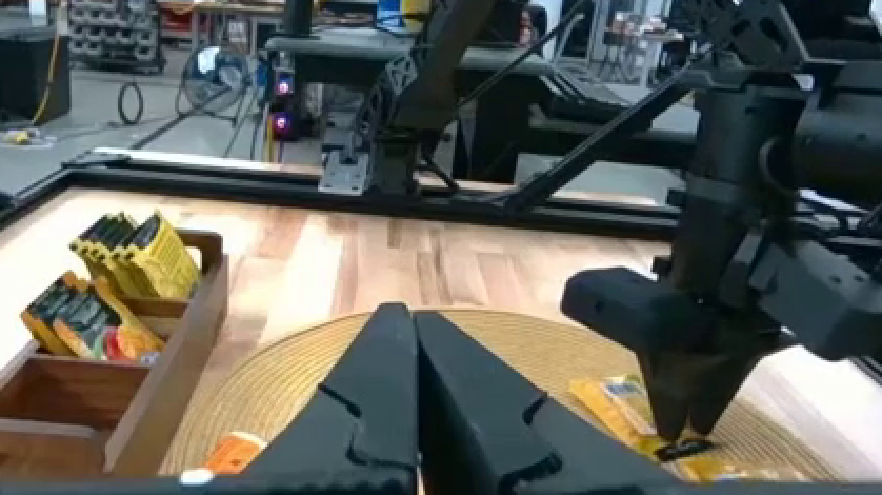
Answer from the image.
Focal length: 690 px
(1) Does the end effector have to travel left to line up with the wooden box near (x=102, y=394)?
Solution: yep
(2) How far should I advance the hand so its fingertips are level with the wooden box? Reply in plain English.
Solution: Something like 22.5 cm.
(3) On the wrist camera, does the arm need to shift up or down to be pointed dead at the wooden box? Reply in plain English.
Solution: Down from the camera's view.
